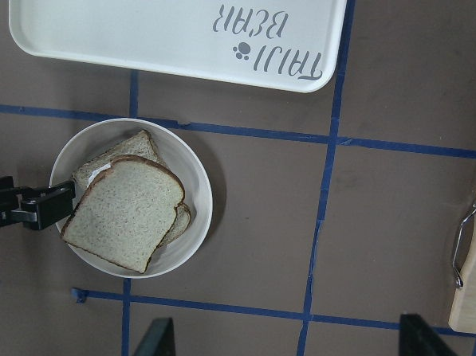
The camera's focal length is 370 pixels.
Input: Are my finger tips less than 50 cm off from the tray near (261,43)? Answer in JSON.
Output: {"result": true}
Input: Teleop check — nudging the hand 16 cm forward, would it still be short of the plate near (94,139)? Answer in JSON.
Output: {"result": true}
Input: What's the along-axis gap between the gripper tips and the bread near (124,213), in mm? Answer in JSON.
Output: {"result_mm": 274}
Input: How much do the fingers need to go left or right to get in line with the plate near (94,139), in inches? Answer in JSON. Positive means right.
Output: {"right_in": -8.2}
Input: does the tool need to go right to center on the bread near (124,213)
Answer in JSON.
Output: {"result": false}
